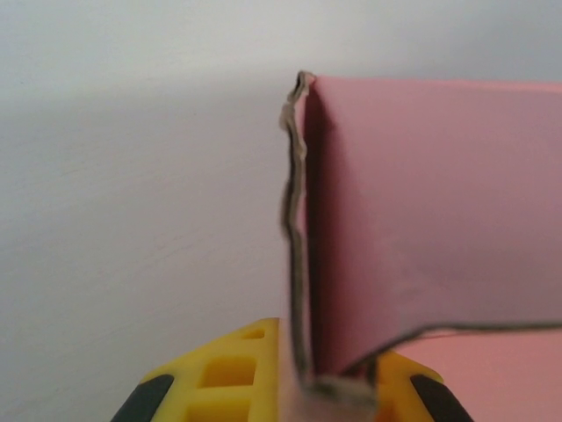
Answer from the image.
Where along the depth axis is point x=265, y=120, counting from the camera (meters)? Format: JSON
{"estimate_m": 0.162}
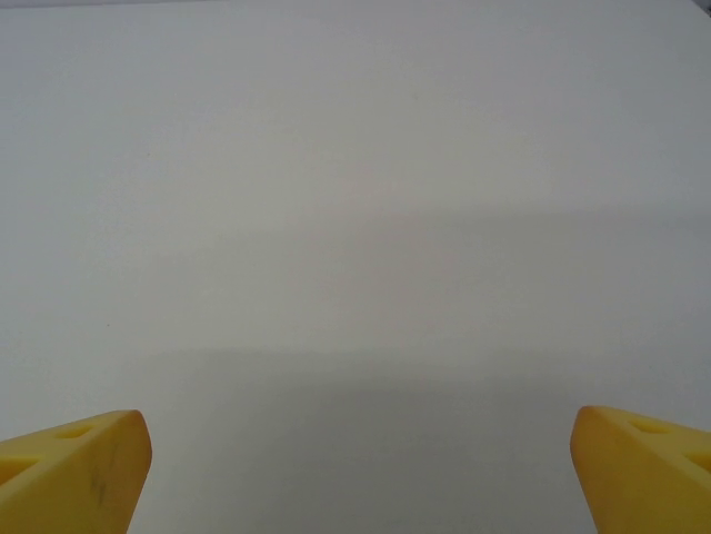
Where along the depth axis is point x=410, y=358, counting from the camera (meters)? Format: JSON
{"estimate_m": 0.162}
